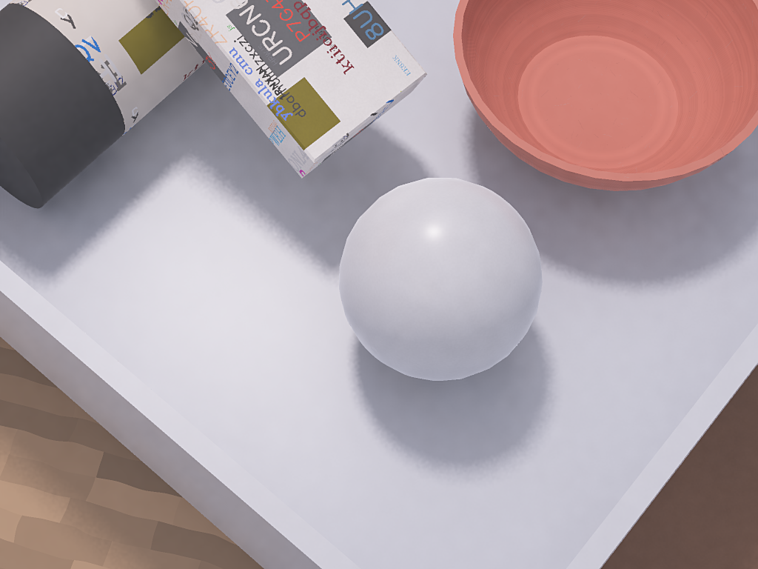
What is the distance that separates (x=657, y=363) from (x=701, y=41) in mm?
130

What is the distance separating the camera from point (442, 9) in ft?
1.64

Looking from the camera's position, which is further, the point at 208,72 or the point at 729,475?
the point at 208,72

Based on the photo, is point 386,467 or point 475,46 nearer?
point 386,467

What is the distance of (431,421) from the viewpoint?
420 millimetres

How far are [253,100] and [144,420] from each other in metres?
0.12

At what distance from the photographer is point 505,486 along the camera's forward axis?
1.347 feet

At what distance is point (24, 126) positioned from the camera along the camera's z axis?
0.41 metres

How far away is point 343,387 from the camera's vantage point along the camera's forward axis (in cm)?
42.5

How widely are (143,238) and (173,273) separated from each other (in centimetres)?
1.8

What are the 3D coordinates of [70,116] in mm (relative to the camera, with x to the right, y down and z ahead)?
(-104, -57, 418)

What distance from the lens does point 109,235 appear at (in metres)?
0.45

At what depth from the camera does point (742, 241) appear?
0.45 meters

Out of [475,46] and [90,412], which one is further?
[475,46]

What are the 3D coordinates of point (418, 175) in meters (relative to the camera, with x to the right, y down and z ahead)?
(0.015, -0.041, 0.463)

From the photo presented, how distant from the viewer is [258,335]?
43.3 cm

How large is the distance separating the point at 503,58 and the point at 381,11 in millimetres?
57
